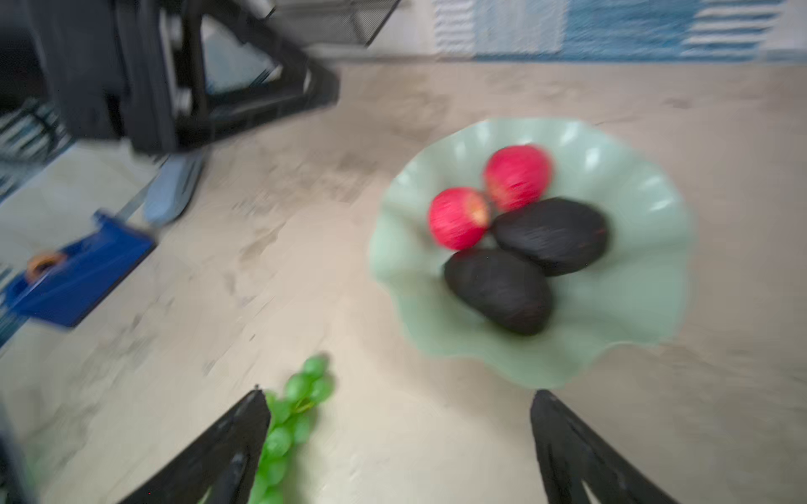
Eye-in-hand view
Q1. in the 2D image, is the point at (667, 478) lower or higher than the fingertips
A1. lower

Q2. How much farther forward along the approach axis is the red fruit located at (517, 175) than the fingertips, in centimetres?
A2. 18.7

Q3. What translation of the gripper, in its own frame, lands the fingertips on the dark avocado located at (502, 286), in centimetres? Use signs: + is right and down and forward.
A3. (7.9, 3.1, 11.4)

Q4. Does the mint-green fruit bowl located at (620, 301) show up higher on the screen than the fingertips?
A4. yes

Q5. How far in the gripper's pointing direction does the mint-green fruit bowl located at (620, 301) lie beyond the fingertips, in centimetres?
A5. 9.9

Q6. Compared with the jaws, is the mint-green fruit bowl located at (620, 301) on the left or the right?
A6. right

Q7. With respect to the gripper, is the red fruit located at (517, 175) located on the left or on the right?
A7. right

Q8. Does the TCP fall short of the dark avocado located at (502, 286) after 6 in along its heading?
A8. no

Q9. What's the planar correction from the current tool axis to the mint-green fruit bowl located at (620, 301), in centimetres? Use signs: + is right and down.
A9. (15.8, 3.4)

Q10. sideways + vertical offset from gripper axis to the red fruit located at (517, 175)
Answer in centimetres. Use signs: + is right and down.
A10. (10.7, -2.9)

